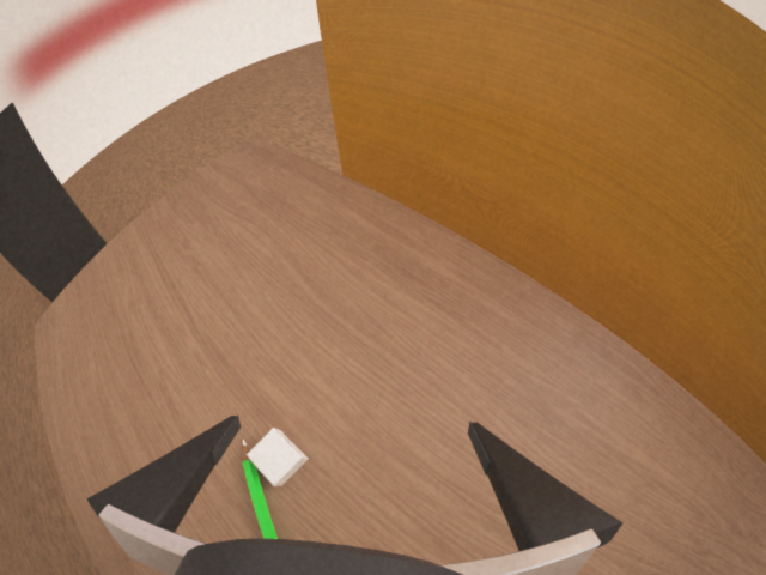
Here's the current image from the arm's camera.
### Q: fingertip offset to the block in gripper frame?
60 millimeters left / 72 millimeters down / 60 millimeters forward

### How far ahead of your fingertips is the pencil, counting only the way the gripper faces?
about 44 millimeters

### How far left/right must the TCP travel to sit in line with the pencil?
76 millimeters left

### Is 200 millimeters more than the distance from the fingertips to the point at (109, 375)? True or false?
false

